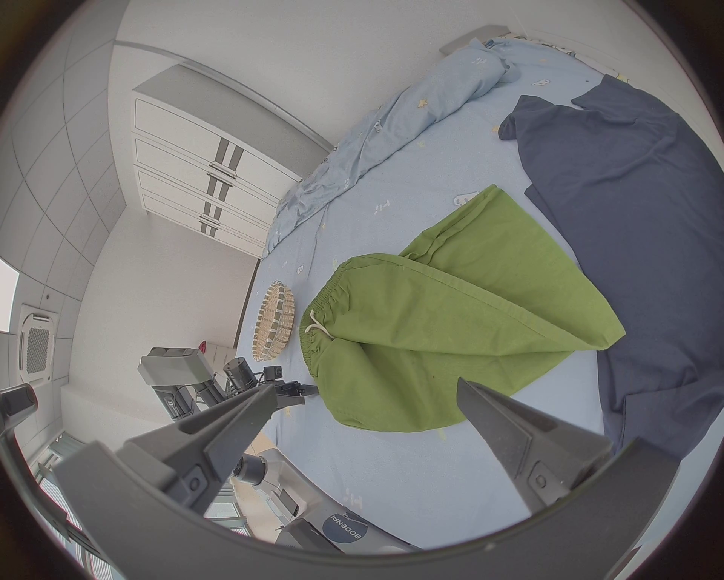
(1) Taking depth into account, what's the distance between the spot at (423,283) and the spot at (538,253)?
Solution: 0.172 m
(2) Taking depth into account, what's the distance between the spot at (357,344) and the spot at (198,230)?
Solution: 2.601 m
(3) Taking depth into account, what's the distance between the spot at (223,256) and the spot at (293,139)?
Solution: 2.046 m
